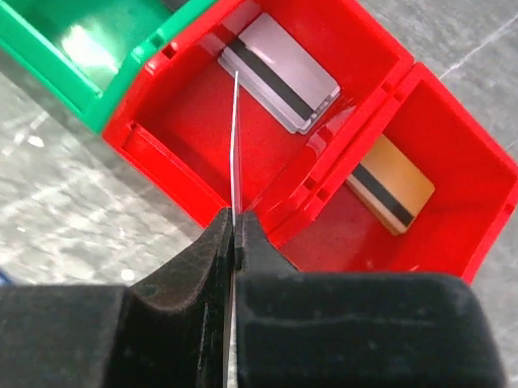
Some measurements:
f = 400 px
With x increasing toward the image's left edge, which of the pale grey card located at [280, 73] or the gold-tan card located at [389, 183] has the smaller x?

the gold-tan card

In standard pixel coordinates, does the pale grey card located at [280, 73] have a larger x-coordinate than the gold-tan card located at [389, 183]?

no

